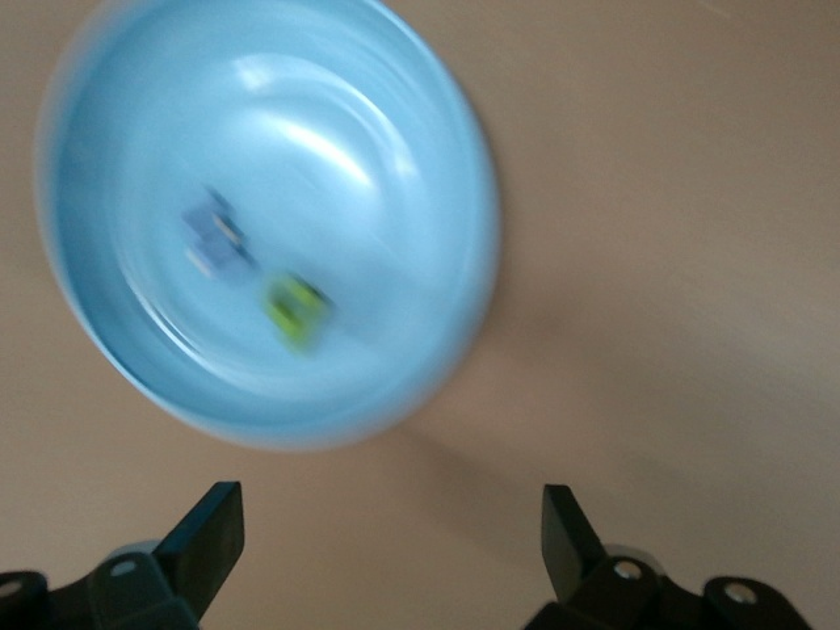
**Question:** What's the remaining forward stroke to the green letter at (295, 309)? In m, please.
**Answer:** 0.076

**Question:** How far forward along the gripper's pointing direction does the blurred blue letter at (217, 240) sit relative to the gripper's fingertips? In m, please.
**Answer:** 0.080

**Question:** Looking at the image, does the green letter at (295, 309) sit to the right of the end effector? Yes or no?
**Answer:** no

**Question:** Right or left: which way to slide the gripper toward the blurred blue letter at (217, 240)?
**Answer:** left

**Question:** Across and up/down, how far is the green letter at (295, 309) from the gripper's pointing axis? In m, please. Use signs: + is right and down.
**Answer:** -0.049, -0.061

